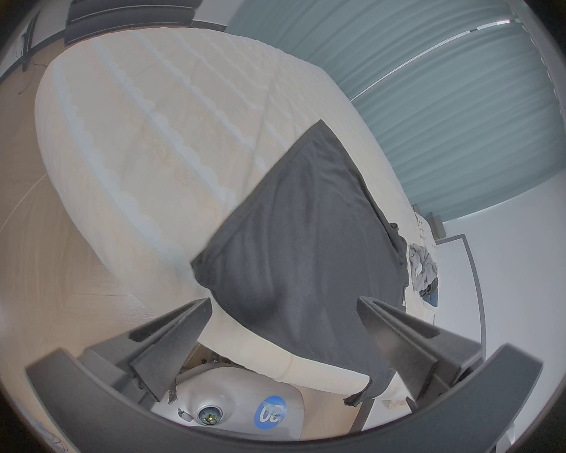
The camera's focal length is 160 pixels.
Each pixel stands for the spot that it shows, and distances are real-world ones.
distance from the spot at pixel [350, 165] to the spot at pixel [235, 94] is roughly 31.8 cm
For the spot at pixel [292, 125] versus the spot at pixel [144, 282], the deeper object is the spot at pixel [292, 125].
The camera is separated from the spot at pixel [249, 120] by 21.0 cm.
